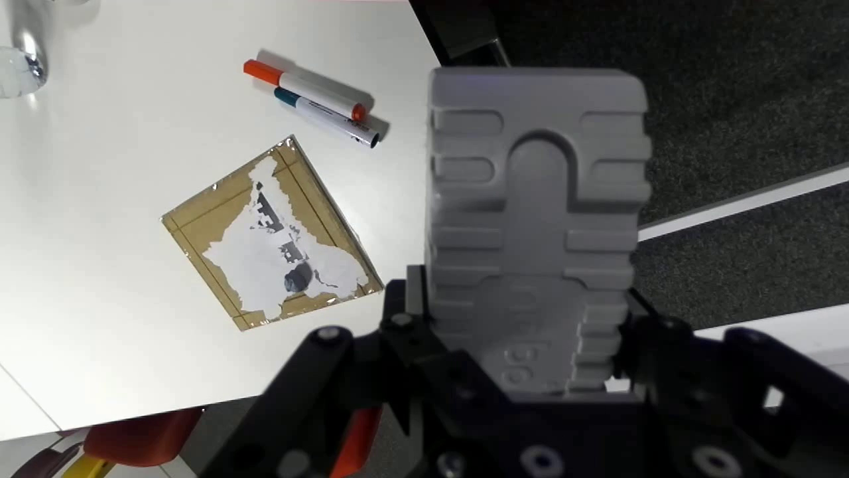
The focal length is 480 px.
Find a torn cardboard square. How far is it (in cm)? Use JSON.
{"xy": [263, 236], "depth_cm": 59.5}
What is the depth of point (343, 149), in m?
0.493
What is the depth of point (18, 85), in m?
0.597
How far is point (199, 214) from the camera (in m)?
0.620
